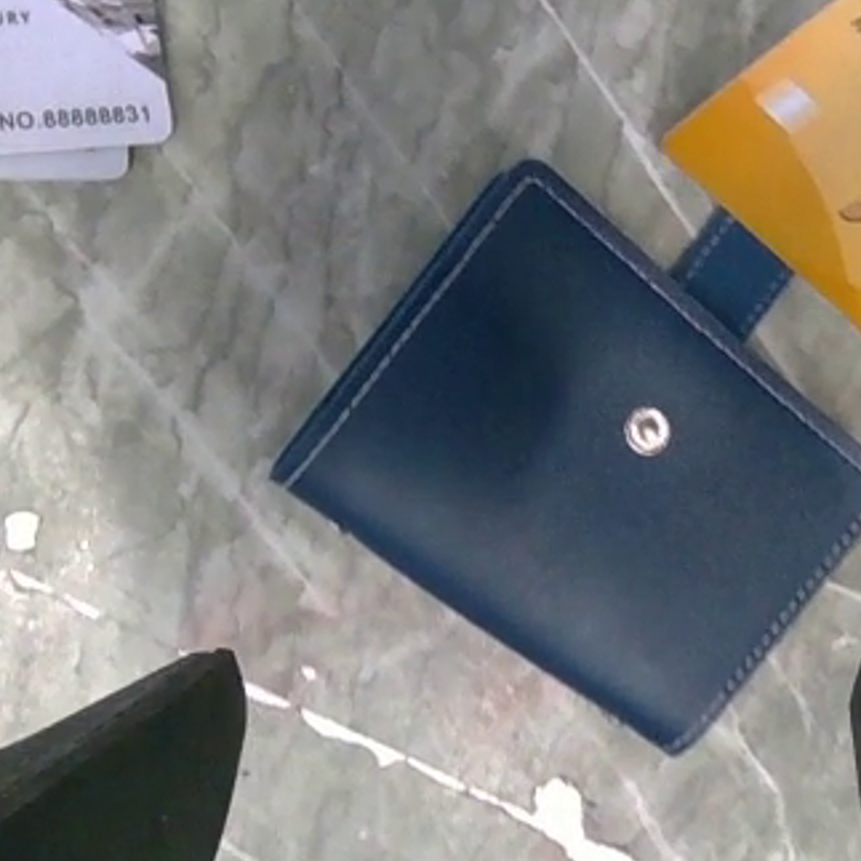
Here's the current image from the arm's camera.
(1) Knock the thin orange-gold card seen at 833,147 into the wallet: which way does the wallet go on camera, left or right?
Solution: Left
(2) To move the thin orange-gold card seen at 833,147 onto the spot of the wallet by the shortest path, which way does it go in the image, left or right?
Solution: Left
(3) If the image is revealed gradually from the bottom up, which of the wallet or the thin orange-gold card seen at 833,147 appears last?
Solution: The thin orange-gold card
